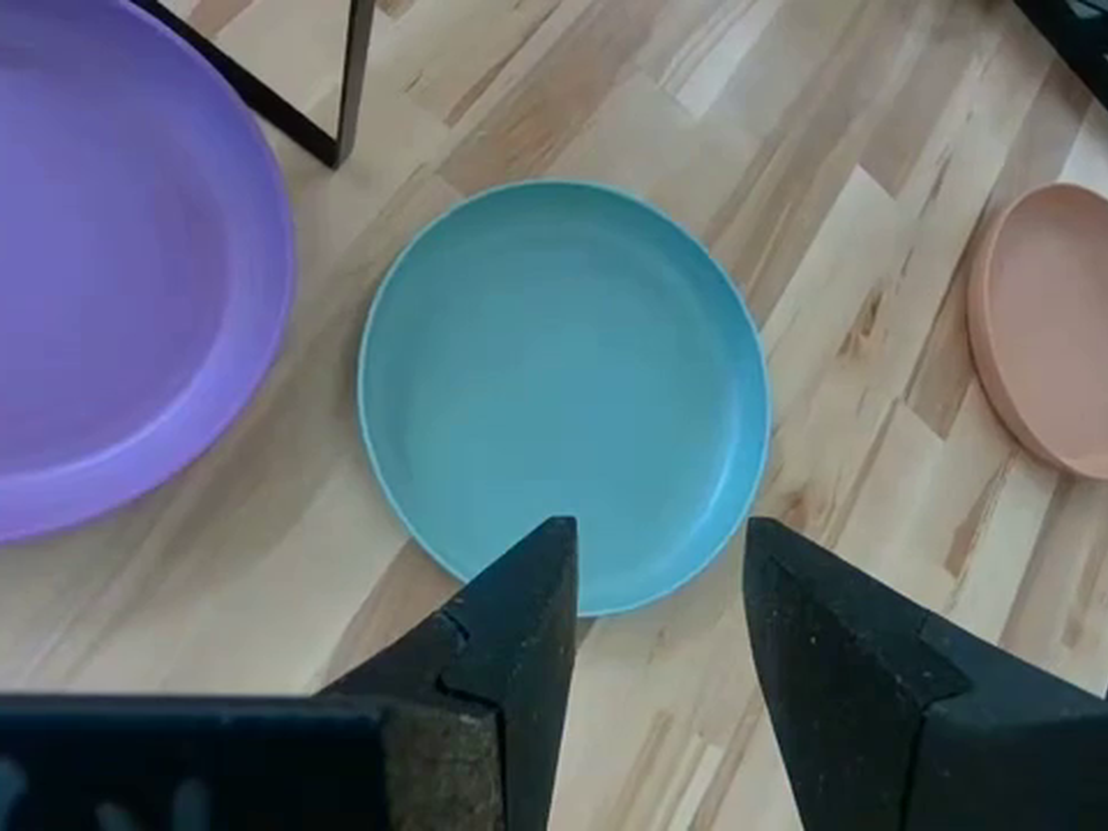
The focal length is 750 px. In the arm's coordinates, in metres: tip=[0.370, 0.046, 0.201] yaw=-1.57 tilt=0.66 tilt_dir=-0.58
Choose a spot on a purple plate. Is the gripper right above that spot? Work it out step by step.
Purple plate: pixel (19, 275)
Spot straight below the gripper: (424, 564)
Offset right in the image ≈ -0.145 m
Offset up in the image ≈ 0.098 m
Image right, in the arm's axes = (cos(yaw), sin(yaw)) = (cos(-1.57), sin(-1.57)) = (0.001, -1.000)
Image up, in the arm's axes = (-sin(yaw), cos(yaw)) = (1.000, 0.001)
Move = offset right × image right + offset up × image up = -0.145 × (0.001, -1.000) + 0.098 × (1.000, 0.001) = (0.098, 0.145) m
New position = tip + move = (0.370, 0.046) + (0.098, 0.145) = (0.468, 0.191) m
Distance to move = √(0.098² + 0.145²) = 0.175 m
Lined up (within 0.02 m)? 0.175 ≥ 0.02, so no
